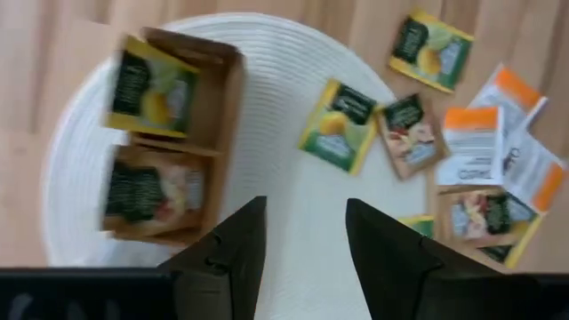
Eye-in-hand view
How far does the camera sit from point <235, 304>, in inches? It's 2.4 inches away.
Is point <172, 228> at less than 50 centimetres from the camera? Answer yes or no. yes
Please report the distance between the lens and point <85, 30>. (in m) Its depth is about 0.259 metres.
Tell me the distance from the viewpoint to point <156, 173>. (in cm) It's about 22.8 centimetres away.
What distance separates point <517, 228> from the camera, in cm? I'd say 31.3 centimetres.
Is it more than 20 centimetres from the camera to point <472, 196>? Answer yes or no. yes
